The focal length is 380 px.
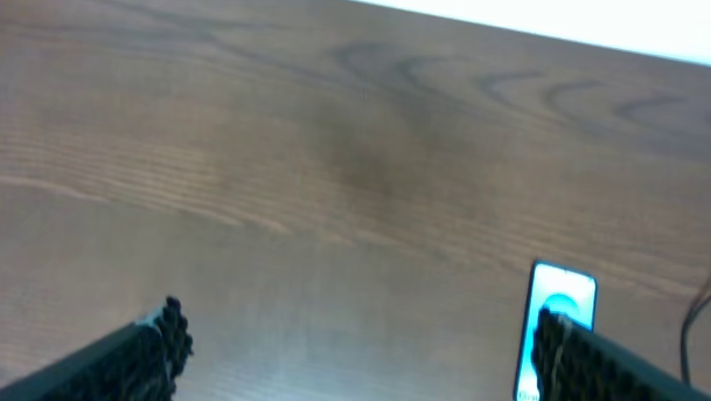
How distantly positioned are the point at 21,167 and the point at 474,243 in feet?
1.786

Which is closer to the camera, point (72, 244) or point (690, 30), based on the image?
point (72, 244)

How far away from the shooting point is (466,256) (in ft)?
1.453

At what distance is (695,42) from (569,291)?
1.329 ft

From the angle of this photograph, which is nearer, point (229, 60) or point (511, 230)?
point (511, 230)

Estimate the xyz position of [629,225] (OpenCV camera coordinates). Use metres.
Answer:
(0.343, 0.031, 0.462)

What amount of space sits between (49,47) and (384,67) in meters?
0.444

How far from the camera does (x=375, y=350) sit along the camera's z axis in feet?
1.342

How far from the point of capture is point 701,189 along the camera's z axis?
0.481 m

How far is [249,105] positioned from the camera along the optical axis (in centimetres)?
48.9

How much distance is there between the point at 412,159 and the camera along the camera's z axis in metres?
0.477

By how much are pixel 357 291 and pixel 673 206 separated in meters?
0.418

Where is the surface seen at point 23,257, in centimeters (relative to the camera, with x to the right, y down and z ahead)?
(-36.6, 6.3, 42.3)

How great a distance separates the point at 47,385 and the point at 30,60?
0.611m

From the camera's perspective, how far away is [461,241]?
0.448m

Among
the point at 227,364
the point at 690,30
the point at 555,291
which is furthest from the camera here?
the point at 690,30

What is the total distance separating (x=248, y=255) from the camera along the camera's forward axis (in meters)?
0.433

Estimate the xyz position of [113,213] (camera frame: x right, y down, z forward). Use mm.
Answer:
(-279, 15, 442)

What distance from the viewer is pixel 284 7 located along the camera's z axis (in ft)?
1.767

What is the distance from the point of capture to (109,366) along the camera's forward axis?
0.239ft

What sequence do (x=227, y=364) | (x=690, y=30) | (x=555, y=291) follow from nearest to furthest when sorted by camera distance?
(x=227, y=364), (x=555, y=291), (x=690, y=30)

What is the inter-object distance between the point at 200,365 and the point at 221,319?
49 mm

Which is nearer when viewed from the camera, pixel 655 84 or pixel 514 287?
pixel 514 287
